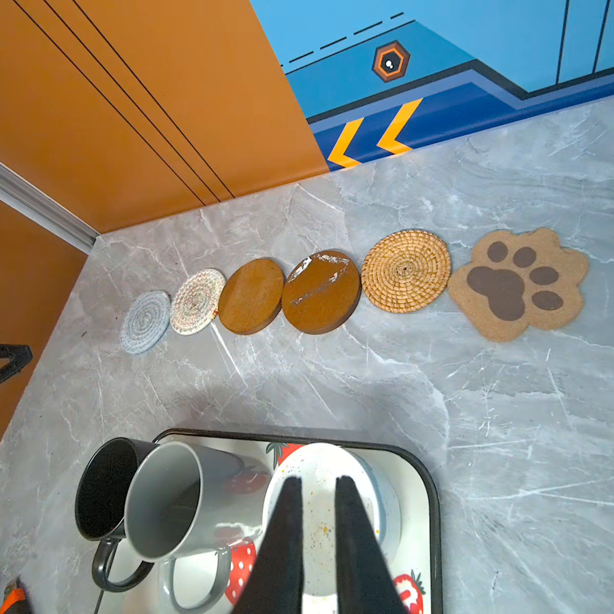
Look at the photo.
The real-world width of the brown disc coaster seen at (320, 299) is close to 10.7 cm.
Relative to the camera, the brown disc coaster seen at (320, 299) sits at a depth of 43.5 cm.
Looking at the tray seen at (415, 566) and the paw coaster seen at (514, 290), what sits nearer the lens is the tray.
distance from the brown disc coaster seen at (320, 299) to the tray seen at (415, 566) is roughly 26.7 cm
